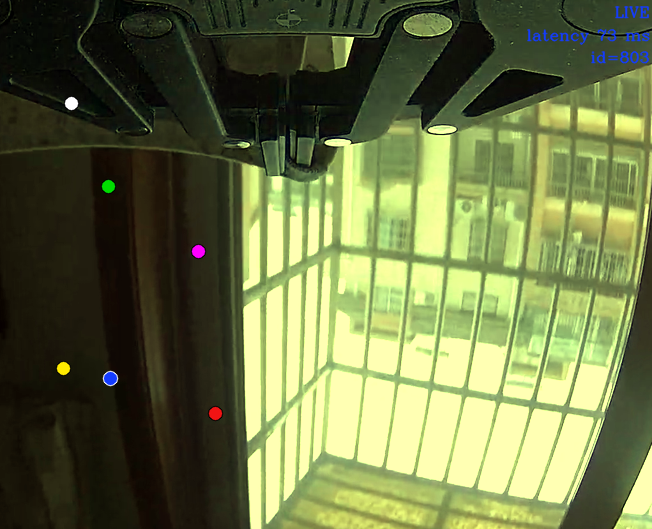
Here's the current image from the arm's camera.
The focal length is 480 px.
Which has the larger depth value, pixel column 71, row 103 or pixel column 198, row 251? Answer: pixel column 198, row 251
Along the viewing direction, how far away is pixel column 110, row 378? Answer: 78.2cm
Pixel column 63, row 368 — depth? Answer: 82.3cm
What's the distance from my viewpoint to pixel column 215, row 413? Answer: 86.3cm
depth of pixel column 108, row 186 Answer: 68.2cm
